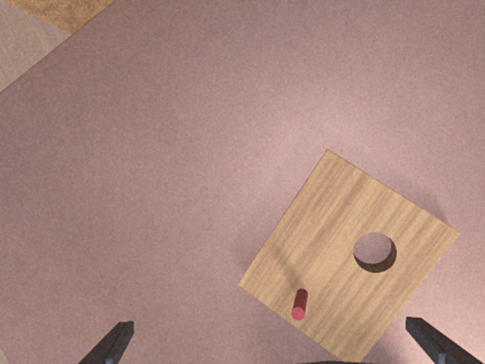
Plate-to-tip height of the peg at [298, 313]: 0.03 m
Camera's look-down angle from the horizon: 76 deg
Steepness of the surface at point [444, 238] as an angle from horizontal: 0 deg
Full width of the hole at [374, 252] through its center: 0.02 m
